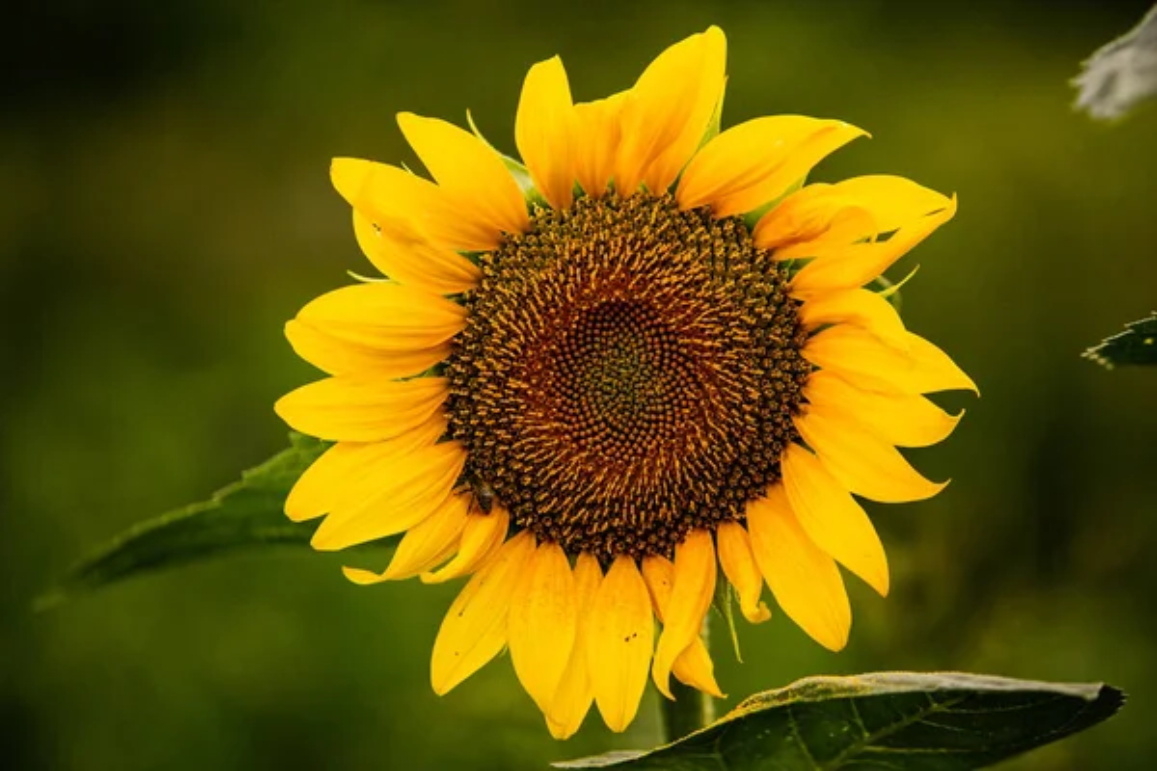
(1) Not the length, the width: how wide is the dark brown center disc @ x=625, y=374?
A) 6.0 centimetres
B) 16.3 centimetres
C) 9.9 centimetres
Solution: C
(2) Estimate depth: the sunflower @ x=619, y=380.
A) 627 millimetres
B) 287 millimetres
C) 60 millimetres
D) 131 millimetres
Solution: A
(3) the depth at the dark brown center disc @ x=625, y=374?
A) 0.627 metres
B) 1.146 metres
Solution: A
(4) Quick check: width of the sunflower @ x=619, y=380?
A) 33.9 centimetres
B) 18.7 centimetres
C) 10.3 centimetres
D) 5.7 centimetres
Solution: B
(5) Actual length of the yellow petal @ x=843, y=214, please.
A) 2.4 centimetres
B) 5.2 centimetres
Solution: B
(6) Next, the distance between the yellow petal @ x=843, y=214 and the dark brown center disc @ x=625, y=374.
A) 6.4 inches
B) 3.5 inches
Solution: B
